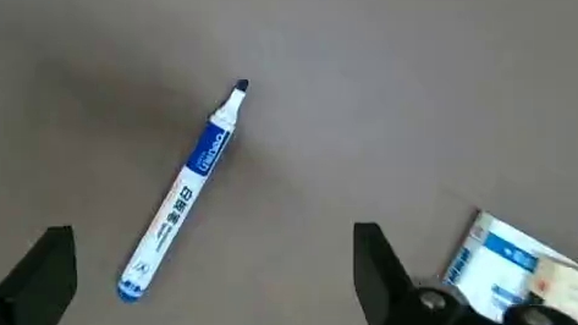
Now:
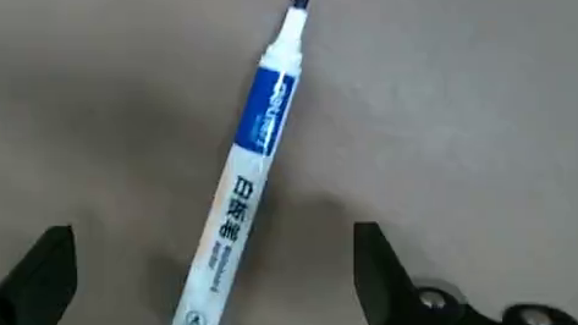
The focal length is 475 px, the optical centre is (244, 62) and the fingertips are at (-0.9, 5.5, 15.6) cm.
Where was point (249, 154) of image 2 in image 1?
[193, 174]
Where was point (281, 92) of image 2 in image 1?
[220, 140]
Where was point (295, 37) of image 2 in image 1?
[235, 107]
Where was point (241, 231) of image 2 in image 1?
[180, 218]
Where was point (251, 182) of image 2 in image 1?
[191, 191]
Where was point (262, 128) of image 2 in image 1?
[204, 160]
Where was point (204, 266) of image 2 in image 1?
[153, 236]
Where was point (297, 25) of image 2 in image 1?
[237, 100]
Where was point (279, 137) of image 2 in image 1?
[213, 166]
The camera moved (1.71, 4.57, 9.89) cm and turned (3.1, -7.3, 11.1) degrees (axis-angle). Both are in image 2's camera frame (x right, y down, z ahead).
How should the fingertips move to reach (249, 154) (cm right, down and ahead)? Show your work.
Same point in image 1: (193, 174)
Lens distortion: small
Corrected for the turn = (193, 174) rotated by (-3.1, 7.3, -11.1) degrees = (278, 203)
Disparity in y = 203 - 154 = 49 px
Pixels from centre = 203 - 62 = 141 px
Depth = (focal length * move down - pixels from centre * move ahead) / disparity = (475 * 4.57 - 141 * 9.89) / 49 = (2170.75 - 1394.49) / 49 = 776.26 / 49 = 15.8 cm
Right of the camera = (x - centre x) * depth / focal length = (249 - 244) * 15.8 / 475 = 0.2 cm
Down from the camera = (y - centre y) * depth / focal length = (154 - 62) * 15.8 / 475 = 3.1 cm
Offset = (right, down, depth) - fingertips = (0.2, 3.1, 15.8) - (-0.9, 5.5, 15.6) = (1.1, -2.4, 0.2) cm
Between the fingers? no
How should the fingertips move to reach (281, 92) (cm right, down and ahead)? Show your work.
Same point in image 1: (220, 140)
Lens distortion: small
Corrected for the turn = (220, 140) rotated by (-3.1, 7.3, -11.1) degrees = (299, 164)
Disparity in y = 164 - 92 = 72 px
Pixels from centre = 164 - 62 = 102 px
Depth = (focal length * move down - pixels from centre * move ahead) / disparity = (475 * 4.57 - 102 * 9.89) / 72 = (2170.75 - 1008.78) / 72 = 1161.97 / 72 = 16.1 cm
Right of the camera = (x - centre x) * depth / focal length = (281 - 244) * 16.1 / 475 = 1.3 cm
Down from the camera = (y - centre y) * depth / focal length = (92 - 62) * 16.1 / 475 = 1.0 cm
Offset = (right, down, depth) - fingertips = (1.3, 1.0, 16.1) - (-0.9, 5.5, 15.6) = (2.2, -4.5, 0.5) cm
Between the fingers? no
